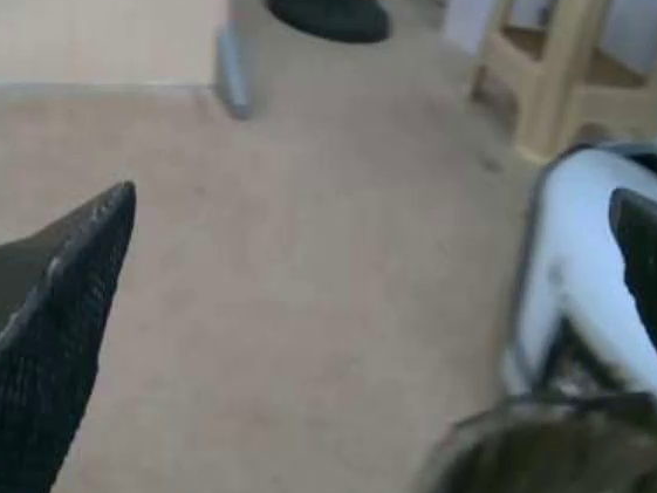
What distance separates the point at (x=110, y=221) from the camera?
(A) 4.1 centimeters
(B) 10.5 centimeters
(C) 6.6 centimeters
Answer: (B)
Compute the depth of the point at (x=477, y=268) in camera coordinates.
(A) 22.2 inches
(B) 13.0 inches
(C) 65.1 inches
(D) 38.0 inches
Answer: (D)
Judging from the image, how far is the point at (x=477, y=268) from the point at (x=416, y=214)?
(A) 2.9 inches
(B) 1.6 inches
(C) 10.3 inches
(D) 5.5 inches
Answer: (D)
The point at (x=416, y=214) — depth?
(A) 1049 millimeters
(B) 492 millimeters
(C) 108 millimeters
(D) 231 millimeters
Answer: (A)
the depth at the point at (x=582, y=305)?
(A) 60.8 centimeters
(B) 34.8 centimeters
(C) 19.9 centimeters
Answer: (A)
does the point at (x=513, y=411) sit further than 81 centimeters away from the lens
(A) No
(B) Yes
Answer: (A)
